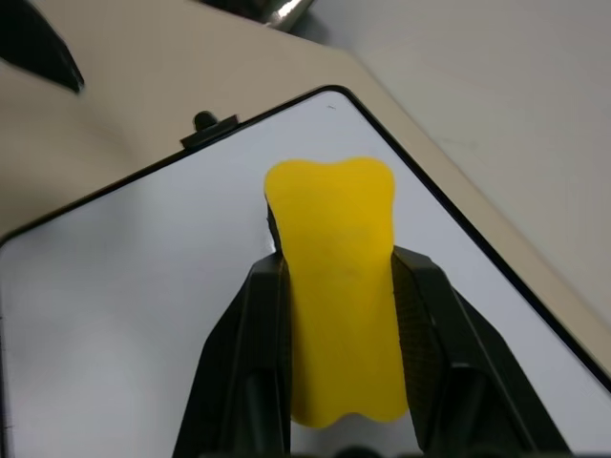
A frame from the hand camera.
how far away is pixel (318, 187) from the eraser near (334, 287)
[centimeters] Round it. 3
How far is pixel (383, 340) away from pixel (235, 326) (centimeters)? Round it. 4
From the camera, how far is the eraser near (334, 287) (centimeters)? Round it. 9
